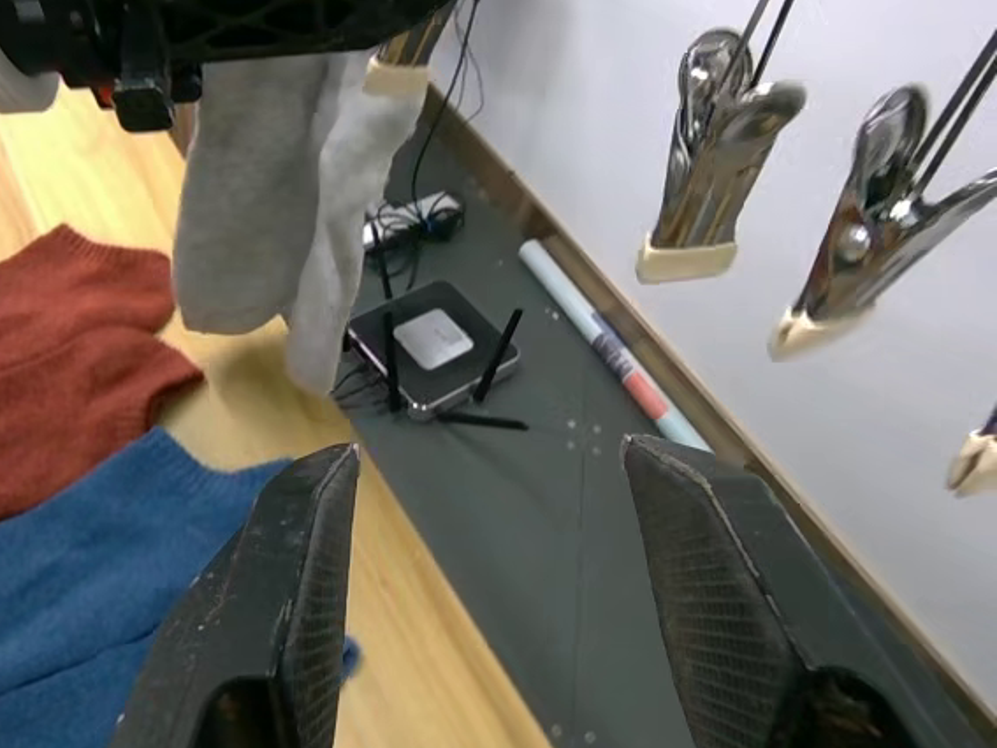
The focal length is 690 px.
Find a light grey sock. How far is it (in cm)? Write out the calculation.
Position in the image: (248, 198)
Edge pixels: (186, 180), (316, 203)
Span in pixels = √((316 - 186)² + (203 - 180)²) = 132 px
Physical span ≈ 5.2 cm
Depth = focal length · physical span / span in pixels = 690 · 5.2 / 132 = 27.2 cm
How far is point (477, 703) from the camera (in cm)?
28.2
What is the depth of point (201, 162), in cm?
26.5
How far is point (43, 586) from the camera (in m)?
0.277
